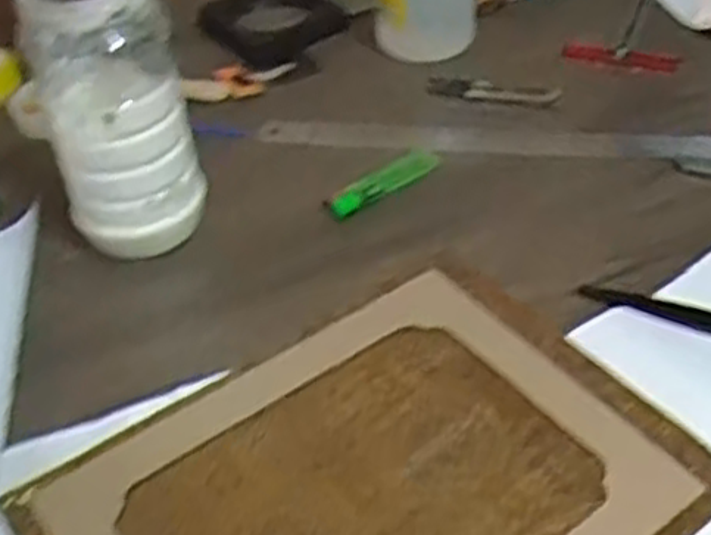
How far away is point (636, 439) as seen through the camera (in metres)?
0.479

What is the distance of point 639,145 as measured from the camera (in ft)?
2.152

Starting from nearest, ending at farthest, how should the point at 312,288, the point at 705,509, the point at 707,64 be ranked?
the point at 705,509 → the point at 312,288 → the point at 707,64

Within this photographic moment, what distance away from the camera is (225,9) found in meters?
0.816

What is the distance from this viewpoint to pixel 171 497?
48.0cm

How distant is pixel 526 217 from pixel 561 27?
8.87 inches

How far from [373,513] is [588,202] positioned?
269mm

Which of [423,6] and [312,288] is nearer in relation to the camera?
[312,288]

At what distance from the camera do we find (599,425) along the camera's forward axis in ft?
1.598

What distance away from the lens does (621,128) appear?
672 millimetres

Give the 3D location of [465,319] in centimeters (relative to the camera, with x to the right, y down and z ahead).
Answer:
(6.2, 2.9, 55.1)

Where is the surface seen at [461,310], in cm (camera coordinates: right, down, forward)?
(6.0, 2.4, 55.5)

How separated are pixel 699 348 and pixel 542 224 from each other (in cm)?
13.4

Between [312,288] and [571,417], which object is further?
[312,288]

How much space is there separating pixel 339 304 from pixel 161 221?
0.386 feet

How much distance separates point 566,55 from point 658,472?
0.382 meters

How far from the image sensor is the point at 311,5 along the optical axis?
80.8 cm

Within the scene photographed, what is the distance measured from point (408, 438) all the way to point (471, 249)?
143mm

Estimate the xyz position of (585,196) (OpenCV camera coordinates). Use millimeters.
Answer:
(149, -46, 632)

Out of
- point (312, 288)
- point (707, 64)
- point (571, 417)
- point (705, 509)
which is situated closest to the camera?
point (705, 509)

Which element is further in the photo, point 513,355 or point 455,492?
point 513,355

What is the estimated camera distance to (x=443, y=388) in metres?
0.517

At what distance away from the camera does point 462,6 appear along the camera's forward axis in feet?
2.425
